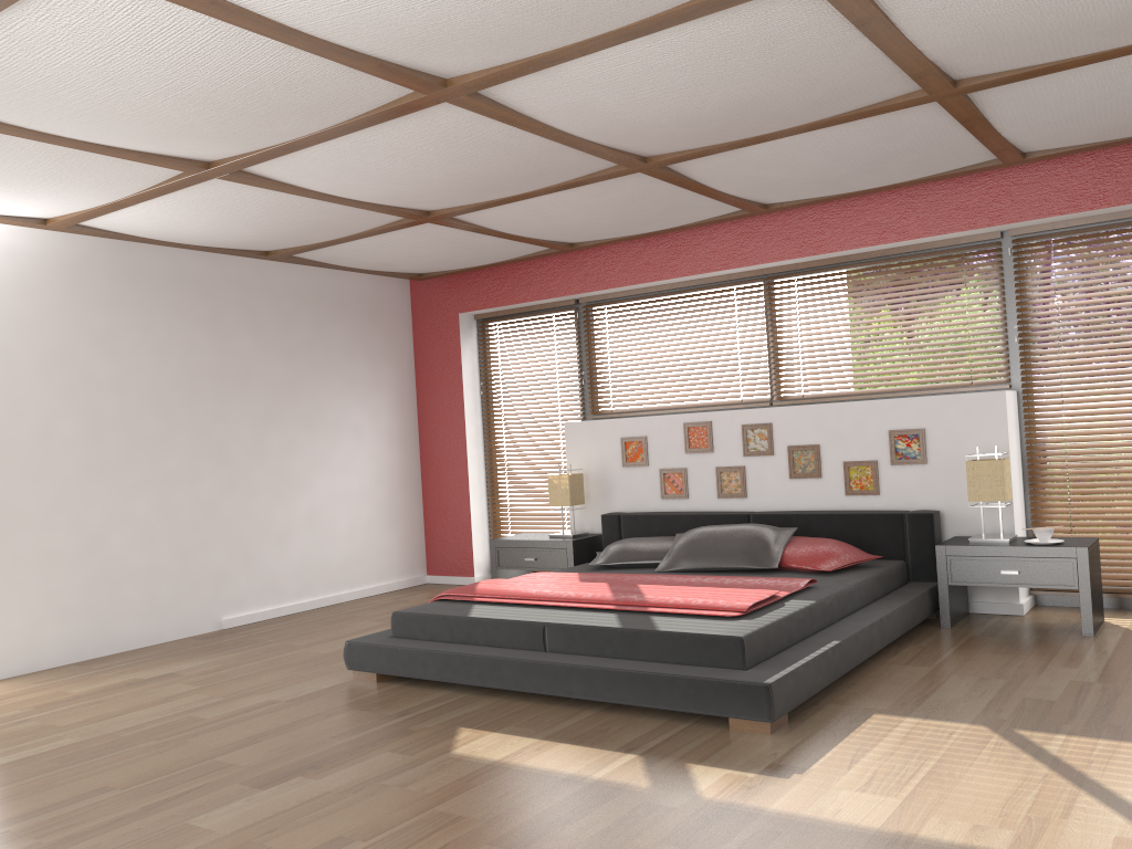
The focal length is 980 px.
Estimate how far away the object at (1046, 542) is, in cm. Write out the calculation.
Edges: (1023, 541), (1064, 541)
Actual size: about 20.3 cm
Size in the image = 1064 - 1023 = 41 px
Distance = focal length * actual size / size in the image = 980 * 20.3 / 41 = 485.2 cm
